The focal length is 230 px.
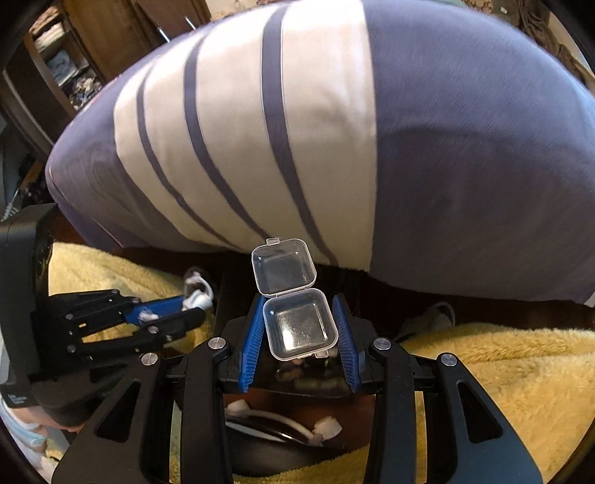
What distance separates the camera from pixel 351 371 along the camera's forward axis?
0.238 ft

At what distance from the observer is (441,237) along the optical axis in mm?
130

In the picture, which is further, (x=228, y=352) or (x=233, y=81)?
(x=233, y=81)

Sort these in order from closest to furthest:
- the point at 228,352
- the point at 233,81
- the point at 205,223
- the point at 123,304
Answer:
the point at 228,352, the point at 233,81, the point at 123,304, the point at 205,223

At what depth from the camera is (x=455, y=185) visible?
9.1 cm

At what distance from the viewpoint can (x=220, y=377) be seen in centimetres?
6.3

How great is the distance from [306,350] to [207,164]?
123mm

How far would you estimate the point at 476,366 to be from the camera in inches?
6.41

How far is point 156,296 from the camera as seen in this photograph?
327 mm

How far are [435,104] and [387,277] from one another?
0.192 metres

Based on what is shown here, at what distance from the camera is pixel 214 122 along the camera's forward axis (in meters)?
0.109

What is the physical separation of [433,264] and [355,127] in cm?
13.7

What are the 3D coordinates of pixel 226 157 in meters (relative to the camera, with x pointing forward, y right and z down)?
(0.124, -0.041, -0.051)

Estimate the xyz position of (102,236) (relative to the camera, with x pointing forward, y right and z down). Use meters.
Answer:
(0.415, -0.480, -0.020)

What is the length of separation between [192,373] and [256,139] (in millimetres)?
109

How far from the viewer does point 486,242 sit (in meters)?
0.117

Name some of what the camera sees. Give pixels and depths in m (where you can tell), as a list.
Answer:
- clear hinged box [296,320]
- striped pillow [298,130]: 0.100 m

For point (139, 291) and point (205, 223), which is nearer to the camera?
point (205, 223)
